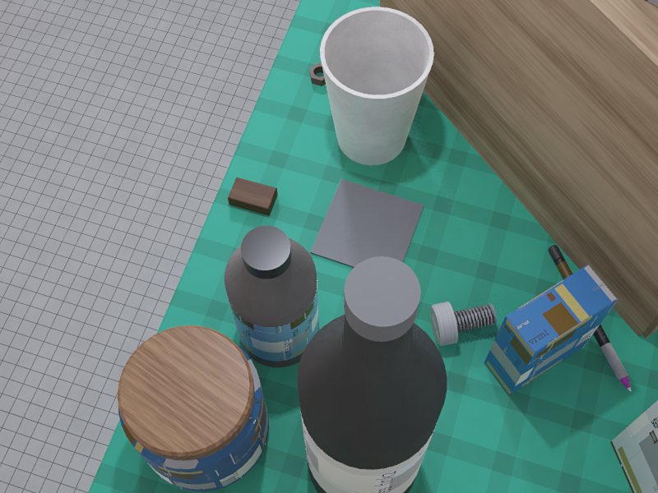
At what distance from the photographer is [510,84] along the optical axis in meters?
0.63

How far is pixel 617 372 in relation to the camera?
0.65 m

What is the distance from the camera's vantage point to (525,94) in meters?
0.62

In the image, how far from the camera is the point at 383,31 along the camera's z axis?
67.6 centimetres

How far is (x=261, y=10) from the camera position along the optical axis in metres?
1.98

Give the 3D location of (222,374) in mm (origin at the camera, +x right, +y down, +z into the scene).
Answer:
(-65, 78, 552)

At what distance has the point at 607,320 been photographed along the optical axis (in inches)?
26.39

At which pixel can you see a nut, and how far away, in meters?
(315, 78), 0.757 meters

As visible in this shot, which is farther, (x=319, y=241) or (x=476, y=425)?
(x=319, y=241)

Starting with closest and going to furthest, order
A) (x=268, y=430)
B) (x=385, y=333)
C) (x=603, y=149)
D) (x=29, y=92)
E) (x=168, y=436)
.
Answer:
(x=385, y=333)
(x=168, y=436)
(x=603, y=149)
(x=268, y=430)
(x=29, y=92)

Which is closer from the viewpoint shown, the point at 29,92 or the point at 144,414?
the point at 144,414

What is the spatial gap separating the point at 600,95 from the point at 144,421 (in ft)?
1.11

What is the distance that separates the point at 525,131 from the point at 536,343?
16.7 centimetres

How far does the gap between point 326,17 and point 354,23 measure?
0.14 meters

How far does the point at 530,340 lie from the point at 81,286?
50.34 inches

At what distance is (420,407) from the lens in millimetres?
433

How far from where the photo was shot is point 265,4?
1.99 metres

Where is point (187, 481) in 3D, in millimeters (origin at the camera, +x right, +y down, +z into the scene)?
(-91, 152, 583)

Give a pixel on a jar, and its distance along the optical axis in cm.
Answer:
(193,407), 54.3 cm
